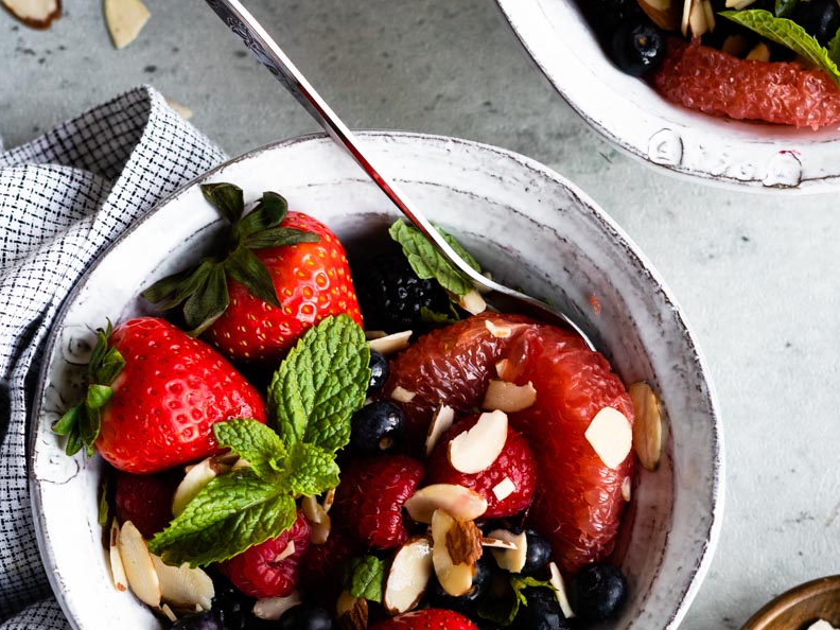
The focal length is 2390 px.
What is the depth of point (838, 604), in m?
0.613
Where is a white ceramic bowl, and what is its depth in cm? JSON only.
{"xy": [512, 249], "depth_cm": 57.9}
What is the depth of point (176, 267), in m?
0.570
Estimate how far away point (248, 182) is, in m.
0.565
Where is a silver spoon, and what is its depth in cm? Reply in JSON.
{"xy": [340, 130], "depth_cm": 55.5}
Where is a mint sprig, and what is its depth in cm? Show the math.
Position in the image: (278, 451)
Endpoints: (192, 565), (361, 333)
Apparent span = sqrt((361 - 192)**2 + (565 - 333)**2) = 287 px
Physical span ~ 6.6 cm
Distance from the camera = focal length * physical span / apparent span = 2390 * 6.6 / 287 = 55.0 cm
